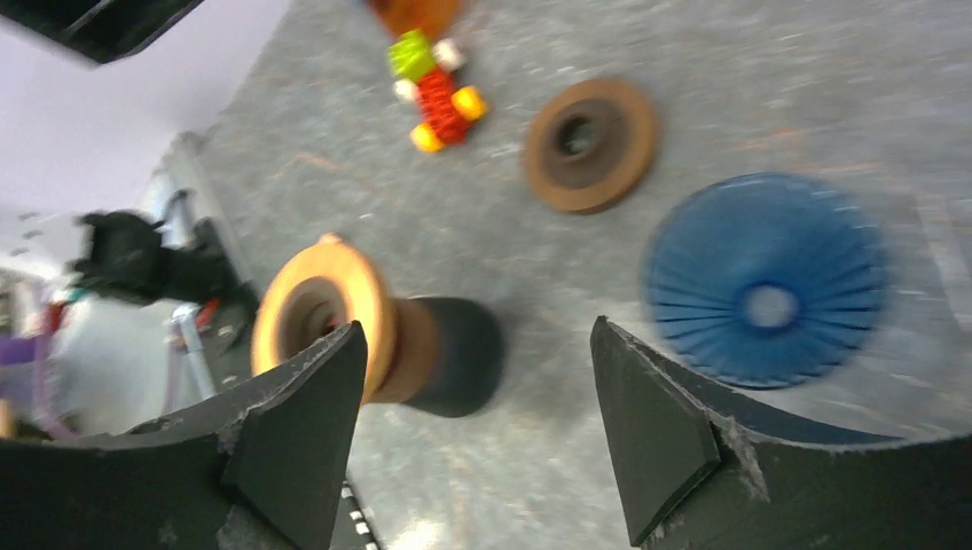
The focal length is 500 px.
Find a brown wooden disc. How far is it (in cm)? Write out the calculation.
Pixel: (595, 128)
Endpoints: (539, 197), (643, 93)
Span in pixels = sqrt((643 - 539)^2 + (197 - 93)^2) = 147 px
Real span ≈ 9.9 cm
Depth = focal length * real span / span in pixels = 500 * 9.9 / 147 = 33.7 cm
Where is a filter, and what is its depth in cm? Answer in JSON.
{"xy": [767, 274], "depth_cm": 26.9}
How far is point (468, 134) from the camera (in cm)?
42.9
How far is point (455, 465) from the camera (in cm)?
36.6
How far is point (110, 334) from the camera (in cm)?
74.2
